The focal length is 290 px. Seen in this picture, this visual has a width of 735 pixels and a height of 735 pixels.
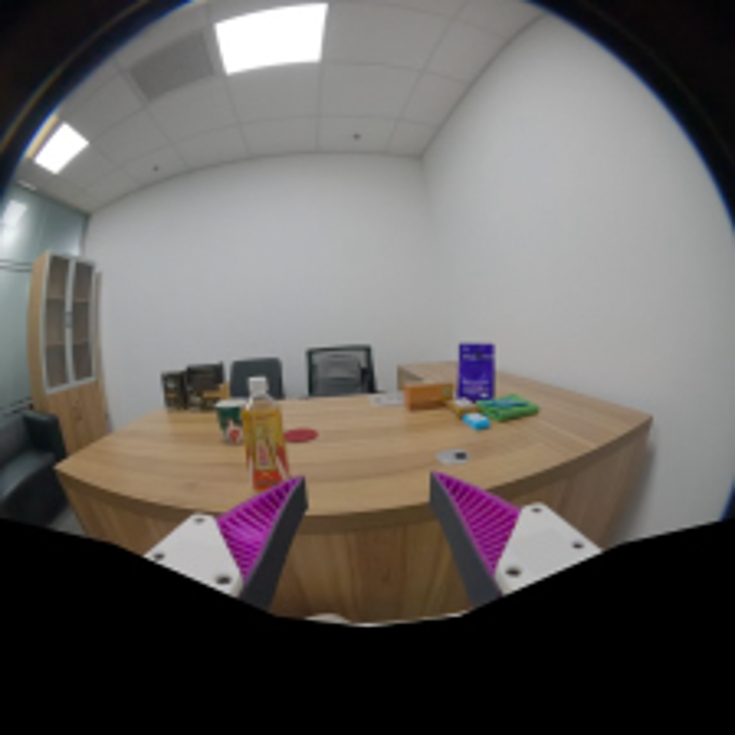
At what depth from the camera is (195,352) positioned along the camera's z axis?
206.6 centimetres

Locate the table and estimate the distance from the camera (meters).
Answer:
(395,461), 0.528 meters

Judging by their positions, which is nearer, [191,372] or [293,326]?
[191,372]

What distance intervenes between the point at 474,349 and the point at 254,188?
231.0 cm

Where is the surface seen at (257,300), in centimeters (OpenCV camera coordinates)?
(-89.3, -52.5, 213.2)

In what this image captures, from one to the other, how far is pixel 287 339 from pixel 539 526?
7.421 ft

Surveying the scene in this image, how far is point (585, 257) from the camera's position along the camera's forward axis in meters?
0.810

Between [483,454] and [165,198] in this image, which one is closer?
[483,454]

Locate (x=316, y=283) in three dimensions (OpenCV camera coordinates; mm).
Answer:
(-422, -657, 2207)

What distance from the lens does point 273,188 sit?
204.4cm

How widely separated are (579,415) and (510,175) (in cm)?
126.7

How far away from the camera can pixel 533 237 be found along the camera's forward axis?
3.653ft

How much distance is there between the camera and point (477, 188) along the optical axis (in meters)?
1.493

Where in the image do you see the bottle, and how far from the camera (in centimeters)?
[260, 428], 41.0 centimeters

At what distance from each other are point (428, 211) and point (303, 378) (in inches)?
72.97

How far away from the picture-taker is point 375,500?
1.292 feet

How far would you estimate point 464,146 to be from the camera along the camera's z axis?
147.9 cm

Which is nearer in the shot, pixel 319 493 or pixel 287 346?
pixel 319 493

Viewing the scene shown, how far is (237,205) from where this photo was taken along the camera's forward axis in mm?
2000
